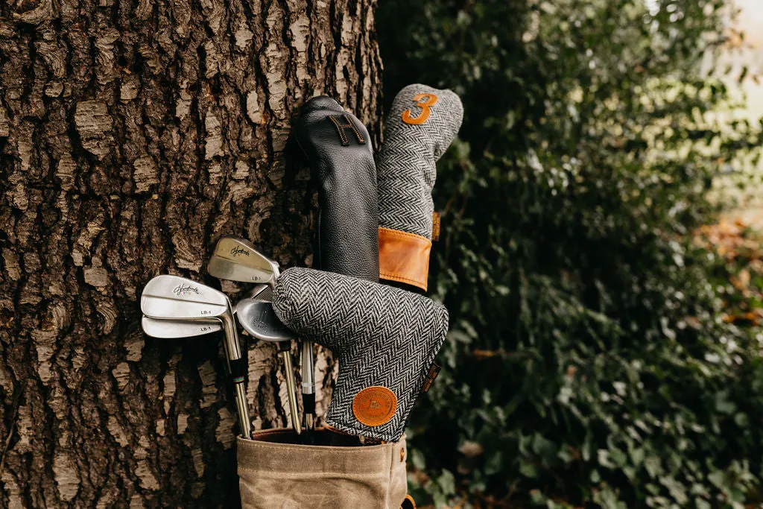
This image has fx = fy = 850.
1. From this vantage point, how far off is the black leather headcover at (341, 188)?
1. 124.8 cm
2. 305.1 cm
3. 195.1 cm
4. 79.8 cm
4
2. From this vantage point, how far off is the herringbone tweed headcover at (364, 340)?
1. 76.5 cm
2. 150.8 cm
1
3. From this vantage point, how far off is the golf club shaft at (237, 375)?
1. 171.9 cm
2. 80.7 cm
2
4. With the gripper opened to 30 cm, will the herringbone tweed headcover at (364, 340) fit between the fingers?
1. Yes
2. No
1
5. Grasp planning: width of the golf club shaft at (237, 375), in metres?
0.013 m
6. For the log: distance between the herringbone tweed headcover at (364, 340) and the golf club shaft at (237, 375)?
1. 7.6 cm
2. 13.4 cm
2
